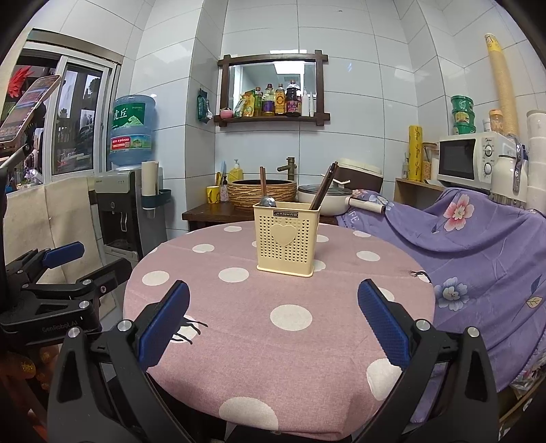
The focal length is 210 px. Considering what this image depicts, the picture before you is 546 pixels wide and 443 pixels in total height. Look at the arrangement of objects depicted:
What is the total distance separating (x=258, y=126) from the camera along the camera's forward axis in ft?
4.392

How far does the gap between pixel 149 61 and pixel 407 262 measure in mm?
1727

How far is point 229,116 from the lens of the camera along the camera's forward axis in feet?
4.123

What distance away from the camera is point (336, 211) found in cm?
97.2

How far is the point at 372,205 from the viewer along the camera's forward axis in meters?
0.858

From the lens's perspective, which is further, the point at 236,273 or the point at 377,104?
the point at 377,104

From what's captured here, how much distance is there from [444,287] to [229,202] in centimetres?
122.7

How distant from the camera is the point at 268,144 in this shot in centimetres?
136.4

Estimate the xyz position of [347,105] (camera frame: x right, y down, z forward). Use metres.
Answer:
(0.511, -0.780, 1.213)

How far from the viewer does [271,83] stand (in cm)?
126.5

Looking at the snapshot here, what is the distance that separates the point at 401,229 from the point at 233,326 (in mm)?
787

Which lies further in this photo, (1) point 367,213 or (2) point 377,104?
(2) point 377,104

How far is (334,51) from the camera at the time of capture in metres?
1.104

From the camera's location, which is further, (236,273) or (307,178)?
(307,178)

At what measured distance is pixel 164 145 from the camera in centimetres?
104.2

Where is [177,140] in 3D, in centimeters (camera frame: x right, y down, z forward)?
(-52.6, -44.4, 102.6)

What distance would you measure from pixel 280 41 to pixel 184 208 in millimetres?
1380
